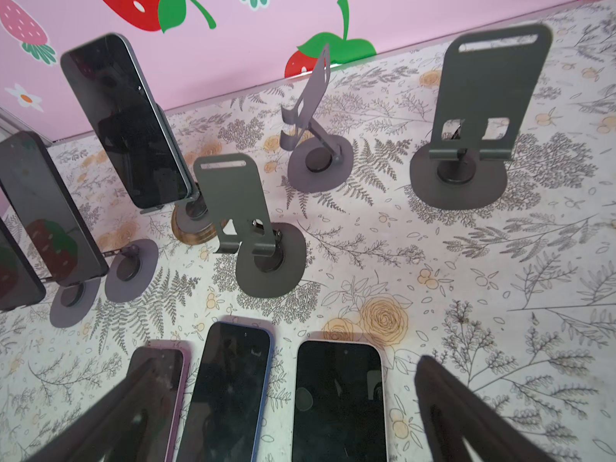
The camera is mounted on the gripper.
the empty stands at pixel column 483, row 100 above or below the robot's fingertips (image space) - above
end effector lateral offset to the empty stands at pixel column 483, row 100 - 14 cm to the right
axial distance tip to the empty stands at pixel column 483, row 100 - 14 cm
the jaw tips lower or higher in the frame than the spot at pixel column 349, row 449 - higher
